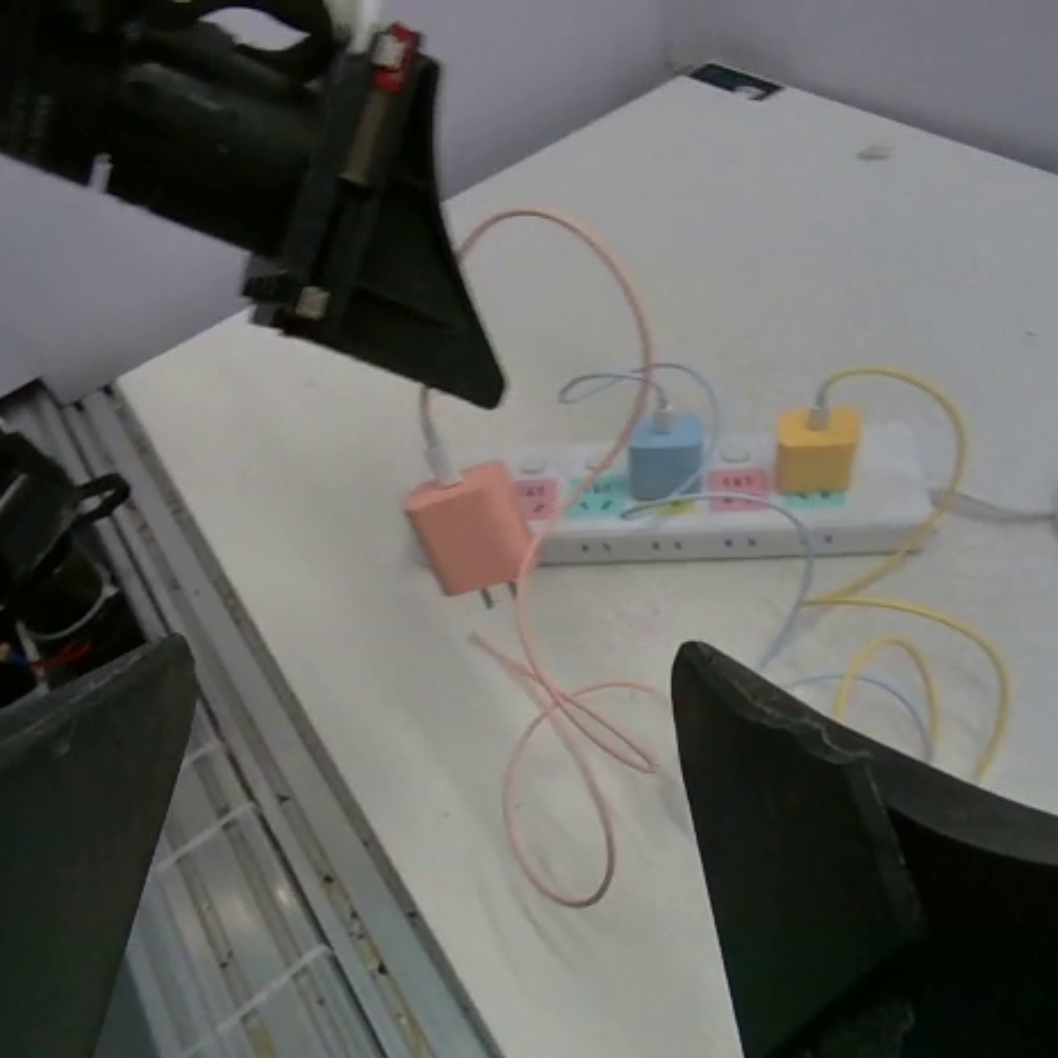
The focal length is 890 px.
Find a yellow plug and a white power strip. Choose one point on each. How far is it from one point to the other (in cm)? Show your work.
Yellow plug: at (815, 437), depth ~ 47.9 cm
White power strip: at (870, 517), depth ~ 49.1 cm
Offset in the image plane ~ 5.5 cm
Depth offset = 49.1 - 47.9 = 1.2 cm
Total distance = sqrt(offset in the image plane**2 + depth offset**2) = sqrt(5.5**2 + 1.2**2) = 5.6 cm
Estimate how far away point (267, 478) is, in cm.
67.5
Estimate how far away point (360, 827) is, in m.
0.485
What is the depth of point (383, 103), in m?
0.275
